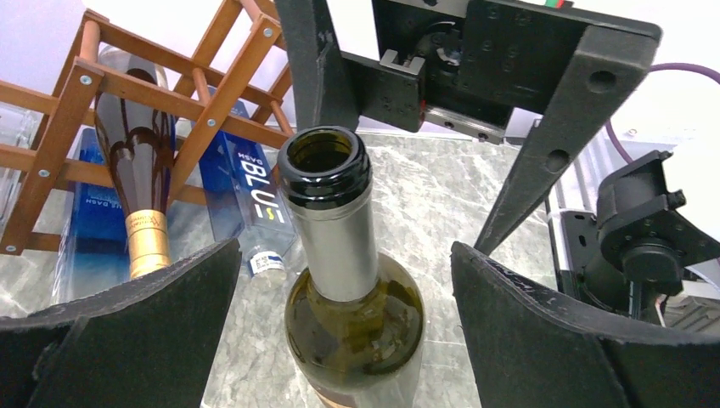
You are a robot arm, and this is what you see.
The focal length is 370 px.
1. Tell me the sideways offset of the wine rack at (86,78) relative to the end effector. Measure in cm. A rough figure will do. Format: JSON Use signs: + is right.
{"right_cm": -22}
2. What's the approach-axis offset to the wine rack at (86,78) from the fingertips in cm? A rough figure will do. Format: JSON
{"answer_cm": 18}
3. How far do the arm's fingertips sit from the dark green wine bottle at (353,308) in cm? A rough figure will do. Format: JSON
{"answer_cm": 3}
